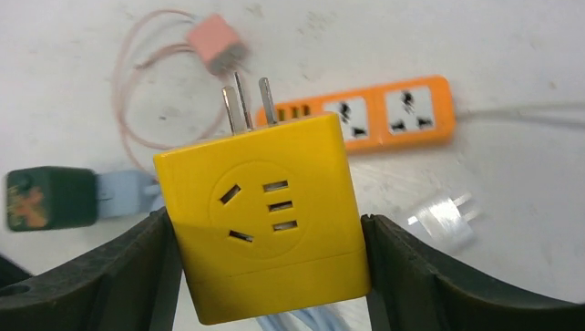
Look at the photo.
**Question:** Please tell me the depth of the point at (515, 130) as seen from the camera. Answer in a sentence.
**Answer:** The distance between the lens and the point at (515, 130) is 30.7 centimeters.

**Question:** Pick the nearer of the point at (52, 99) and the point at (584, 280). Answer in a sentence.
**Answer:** Comparing the point at (52, 99) with the point at (584, 280), the nearer to the camera is the point at (584, 280).

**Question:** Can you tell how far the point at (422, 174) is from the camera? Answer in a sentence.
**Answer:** From where the picture was taken, the point at (422, 174) is about 32.3 centimeters away.

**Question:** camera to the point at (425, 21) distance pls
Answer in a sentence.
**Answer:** Relative to the camera, the point at (425, 21) sits at a depth of 34.2 centimeters.

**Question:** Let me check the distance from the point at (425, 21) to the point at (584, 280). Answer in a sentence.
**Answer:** The estimated distance from the point at (584, 280) to the point at (425, 21) is 23.1 centimeters.

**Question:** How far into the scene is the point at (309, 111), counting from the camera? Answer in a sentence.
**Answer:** The camera is separated from the point at (309, 111) by 33.6 centimeters.

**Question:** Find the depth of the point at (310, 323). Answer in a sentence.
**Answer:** The point at (310, 323) sits 32.3 centimeters from the camera.

